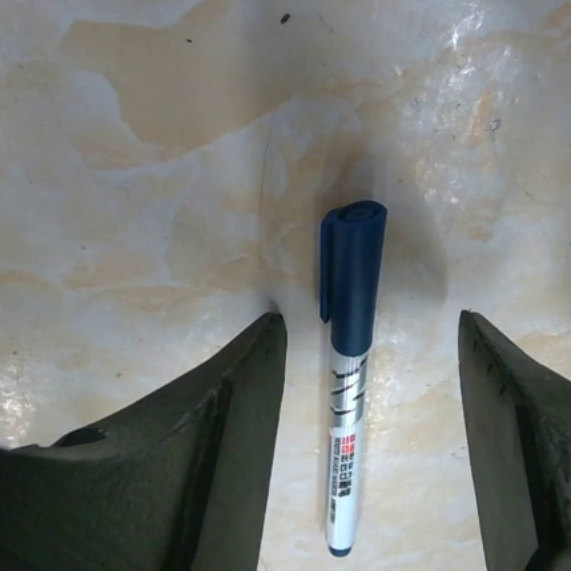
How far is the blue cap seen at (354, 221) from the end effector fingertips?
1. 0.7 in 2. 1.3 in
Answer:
2
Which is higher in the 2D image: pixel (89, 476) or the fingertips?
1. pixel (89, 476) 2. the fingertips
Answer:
2
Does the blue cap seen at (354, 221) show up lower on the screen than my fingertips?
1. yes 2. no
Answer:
2
